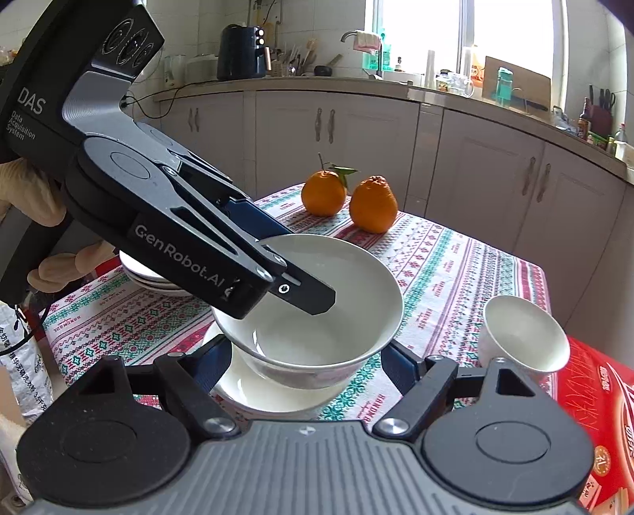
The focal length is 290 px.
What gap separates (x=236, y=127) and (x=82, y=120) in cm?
143.1

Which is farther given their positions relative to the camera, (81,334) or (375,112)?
(375,112)

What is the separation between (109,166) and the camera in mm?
72

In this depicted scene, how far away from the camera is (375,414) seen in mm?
218

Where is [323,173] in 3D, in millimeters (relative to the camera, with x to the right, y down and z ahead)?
(29, -170, 493)

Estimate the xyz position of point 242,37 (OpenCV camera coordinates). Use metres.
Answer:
(-0.314, -1.143, 1.075)

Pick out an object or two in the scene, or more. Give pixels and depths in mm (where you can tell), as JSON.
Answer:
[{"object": "red box", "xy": [594, 416]}, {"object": "small white bowl", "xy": [522, 333], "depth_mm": 257}, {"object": "large white bowl", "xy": [330, 338], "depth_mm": 173}]

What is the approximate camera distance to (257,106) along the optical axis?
1.203 metres

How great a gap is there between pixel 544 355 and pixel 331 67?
167.9 centimetres

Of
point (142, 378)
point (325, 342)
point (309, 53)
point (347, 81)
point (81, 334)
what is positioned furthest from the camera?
point (309, 53)

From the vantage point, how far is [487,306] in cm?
25.7

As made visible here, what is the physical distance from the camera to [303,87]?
1.030 metres

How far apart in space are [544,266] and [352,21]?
152.2 cm

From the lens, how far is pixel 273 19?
133.2 cm

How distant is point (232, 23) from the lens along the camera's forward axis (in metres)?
1.412

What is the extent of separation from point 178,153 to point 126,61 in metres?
0.066

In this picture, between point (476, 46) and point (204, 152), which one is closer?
point (476, 46)

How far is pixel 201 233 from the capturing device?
0.086 metres
